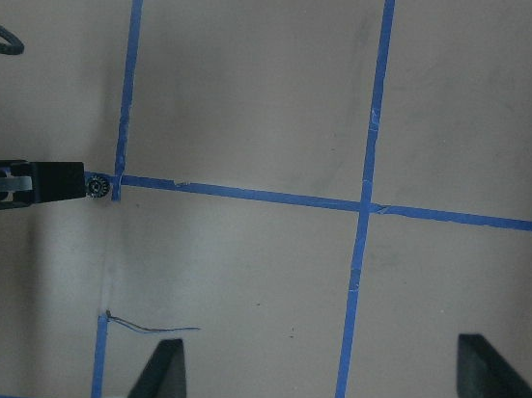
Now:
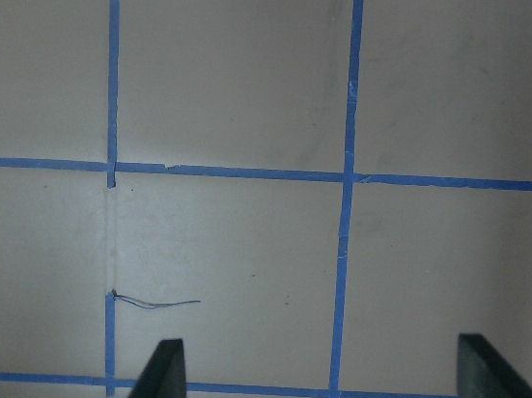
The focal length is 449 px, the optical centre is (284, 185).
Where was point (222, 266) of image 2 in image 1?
[226, 292]
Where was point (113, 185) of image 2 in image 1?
[117, 199]
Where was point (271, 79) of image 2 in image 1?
[292, 100]
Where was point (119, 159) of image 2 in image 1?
[126, 172]
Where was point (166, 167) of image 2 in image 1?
[175, 183]
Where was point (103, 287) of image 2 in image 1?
[97, 307]
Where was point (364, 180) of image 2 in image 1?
[381, 211]
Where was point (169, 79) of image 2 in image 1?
[186, 93]
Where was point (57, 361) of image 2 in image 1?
[39, 385]
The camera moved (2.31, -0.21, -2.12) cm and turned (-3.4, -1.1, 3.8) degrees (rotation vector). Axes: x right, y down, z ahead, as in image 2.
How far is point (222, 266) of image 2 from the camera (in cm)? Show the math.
In image 1: (226, 292)
Lens distortion: small
With the camera's turn undone = (226, 292) rotated by (3.4, 1.1, -3.8) degrees = (242, 267)
Disparity in x = 242 − 222 = 20 px
Pixels from centre = 242 − 284 = -42 px
Depth = (focal length × move right − pixels from centre × move ahead) ÷ disparity = (449 × 2.31 − (-42) × (-2.12)) ÷ 20 = (1037.19 − 89.04) ÷ 20 = 948.15 ÷ 20 = 47.4 cm
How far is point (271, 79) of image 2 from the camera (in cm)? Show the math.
In image 1: (292, 100)
Lens distortion: small
With the camera's turn undone = (292, 100) rotated by (3.4, 1.1, -3.8) degrees = (294, 71)
Disparity in x = 294 − 271 = 23 px
Pixels from centre = 294 − 284 = 10 px
Depth = (focal length × move right − pixels from centre × move ahead) ÷ disparity = (449 × 2.31 − 10 × (-2.12)) ÷ 23 = (1037.19 − (-21.2)) ÷ 23 = 1058.39 ÷ 23 = 46.0 cm
